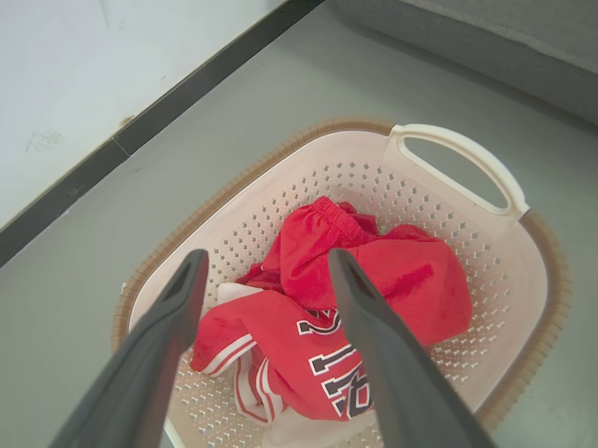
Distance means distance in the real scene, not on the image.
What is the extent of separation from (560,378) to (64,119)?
2.138ft

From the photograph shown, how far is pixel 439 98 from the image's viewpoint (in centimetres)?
45.6

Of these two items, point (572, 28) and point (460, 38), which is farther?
point (460, 38)

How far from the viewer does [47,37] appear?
1.000ft

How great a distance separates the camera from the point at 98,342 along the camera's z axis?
13.85 inches

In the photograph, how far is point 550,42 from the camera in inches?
11.93

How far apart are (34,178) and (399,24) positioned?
1.837 feet

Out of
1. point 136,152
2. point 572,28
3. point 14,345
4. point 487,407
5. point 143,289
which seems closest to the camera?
point 487,407

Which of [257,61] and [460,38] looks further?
[257,61]

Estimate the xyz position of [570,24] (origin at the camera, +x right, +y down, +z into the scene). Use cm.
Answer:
(25.5, -18.7, 28.0)

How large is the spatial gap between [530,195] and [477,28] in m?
0.208

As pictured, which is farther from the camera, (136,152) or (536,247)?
(136,152)

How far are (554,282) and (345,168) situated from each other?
7.15 inches

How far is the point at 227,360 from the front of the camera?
273 mm

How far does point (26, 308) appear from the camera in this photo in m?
0.378

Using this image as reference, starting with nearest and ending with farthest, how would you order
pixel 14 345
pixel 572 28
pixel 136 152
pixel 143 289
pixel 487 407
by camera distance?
1. pixel 487 407
2. pixel 143 289
3. pixel 572 28
4. pixel 14 345
5. pixel 136 152

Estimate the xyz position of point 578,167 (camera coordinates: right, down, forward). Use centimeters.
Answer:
(35.7, -7.3, 39.7)

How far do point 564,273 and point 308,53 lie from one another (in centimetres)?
49.2

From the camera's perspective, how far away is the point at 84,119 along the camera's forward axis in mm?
395

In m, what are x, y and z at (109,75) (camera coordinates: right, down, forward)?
(-0.259, -0.203, 0.383)

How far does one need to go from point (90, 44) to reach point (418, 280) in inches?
17.80

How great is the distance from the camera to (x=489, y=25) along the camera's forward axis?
12.95 inches

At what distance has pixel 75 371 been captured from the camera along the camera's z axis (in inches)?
13.37
